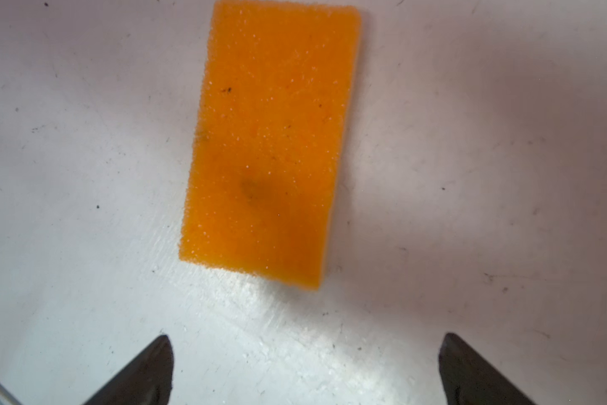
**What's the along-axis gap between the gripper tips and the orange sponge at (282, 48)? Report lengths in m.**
0.080m forward.

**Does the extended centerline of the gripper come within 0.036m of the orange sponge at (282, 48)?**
no

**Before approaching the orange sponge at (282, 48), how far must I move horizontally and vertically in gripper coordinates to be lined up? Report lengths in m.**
0.007m left, then 0.083m up.

